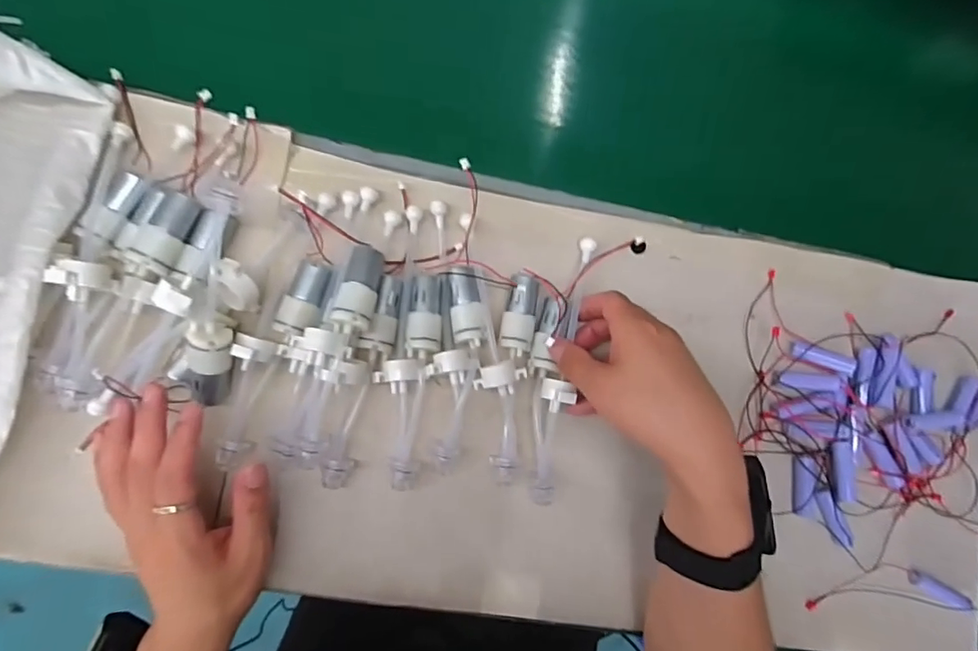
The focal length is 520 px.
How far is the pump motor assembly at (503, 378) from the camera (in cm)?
40.3
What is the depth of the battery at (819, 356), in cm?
43.4
